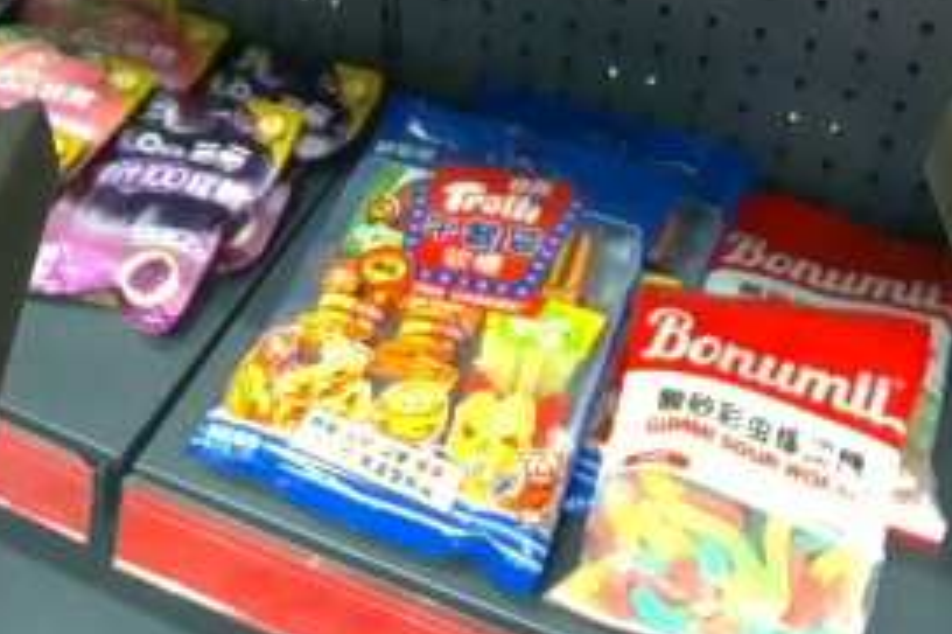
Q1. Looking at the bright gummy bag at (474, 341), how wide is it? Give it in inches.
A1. 6.4 inches.

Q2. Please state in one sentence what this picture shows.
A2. The picture shows several packaged sweets displayed on a dark shelf in front of a perforated back panel.

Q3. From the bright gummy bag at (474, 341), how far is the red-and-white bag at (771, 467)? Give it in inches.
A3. 5.4 inches.

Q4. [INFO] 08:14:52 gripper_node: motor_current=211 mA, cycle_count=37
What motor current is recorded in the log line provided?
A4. The recorded motor current is 211 mA.

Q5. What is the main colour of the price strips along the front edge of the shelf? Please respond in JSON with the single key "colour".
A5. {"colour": "red"}

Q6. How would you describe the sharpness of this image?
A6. Somewhat blurry and low in detail

